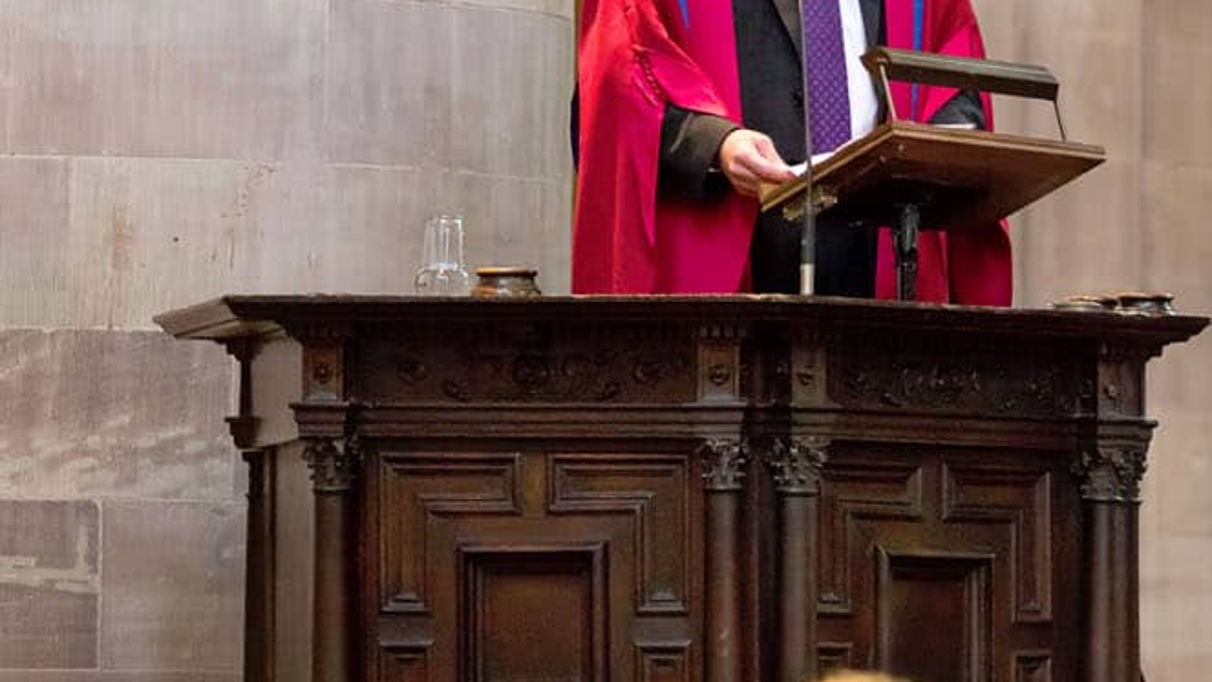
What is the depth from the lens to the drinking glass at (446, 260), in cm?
1656.2
